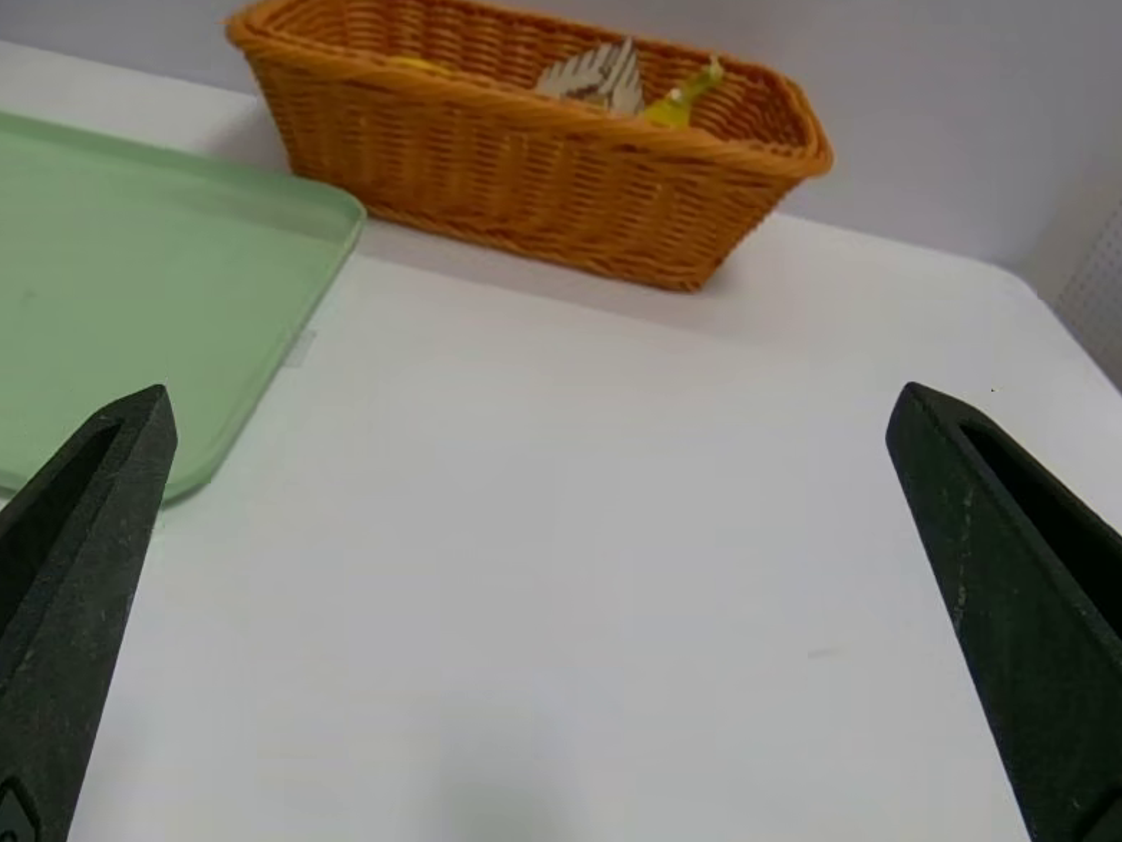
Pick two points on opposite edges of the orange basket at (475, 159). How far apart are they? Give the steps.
True size: about 25.1 cm
Opposite edges: (256, 75), (786, 192)
Size in pixels = sqrt((786 - 256)^2 + (192 - 75)^2) = 543 px
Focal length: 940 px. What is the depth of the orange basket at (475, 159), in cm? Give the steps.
Depth = focal length * true size / size in pixels = 940 * 25.1 / 543 = 43.5 cm
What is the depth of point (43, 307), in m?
0.363
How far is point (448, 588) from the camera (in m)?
0.279
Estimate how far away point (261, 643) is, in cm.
24.8
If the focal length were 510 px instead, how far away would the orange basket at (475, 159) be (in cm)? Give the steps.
Depth = focal length * true size / size in pixels = 510 * 25.1 / 543 = 23.6 cm
